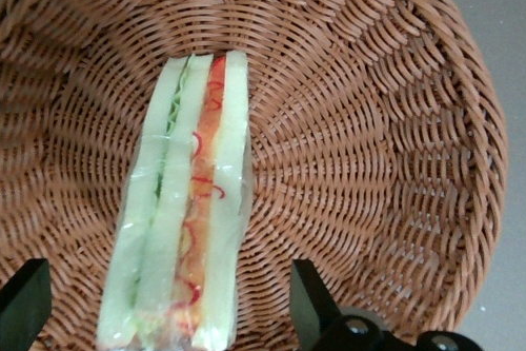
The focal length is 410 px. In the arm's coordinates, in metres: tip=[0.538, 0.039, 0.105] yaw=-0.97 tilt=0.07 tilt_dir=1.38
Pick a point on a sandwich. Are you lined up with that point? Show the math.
Sandwich: at (180, 213)
Spot straight below the gripper: (173, 264)
Gap right in the image ≈ 0.003 m
Gap up in the image ≈ 0.019 m
Image right, in the arm's axes = (cos(yaw), sin(yaw)) = (cos(-0.97), sin(-0.97)) = (0.565, -0.825)
Image up, in the arm's axes = (-sin(yaw), cos(yaw)) = (0.825, 0.565)
Move = gap right × image right + gap up × image up = 0.003 × (0.565, -0.825) + 0.019 × (0.825, 0.565) = (0.017, 0.008) m
Goal = tip + move = (0.538, 0.039) + (0.017, 0.008) = (0.555, 0.047) m
Length of the move = √(0.017² + 0.008²) = 0.019 m
Lined up (within 0.02 m)? 0.019 < 0.02, so yes
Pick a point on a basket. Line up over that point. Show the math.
Basket: at (369, 86)
Spot straight below the gripper: (173, 264)
Gap right in the image ≈ 0.108 m
Gap up in the image ≈ 0.069 m
Image right, in the arm's axes = (cos(yaw), sin(yaw)) = (cos(-0.97), sin(-0.97)) = (0.565, -0.825)
Image up, in the arm's axes = (-sin(yaw), cos(yaw)) = (0.825, 0.565)
Move = gap right × image right + gap up × image up = 0.108 × (0.565, -0.825) + 0.069 × (0.825, 0.565) = (0.118, -0.050) m
Goal = tip + move = (0.538, 0.039) + (0.118, -0.050) = (0.656, -0.011) m
Length of the move = √(0.118² + (-0.050)²) = 0.128 m
Lined up before moving (within 0.02 m)? 0.128 ≥ 0.02, so no
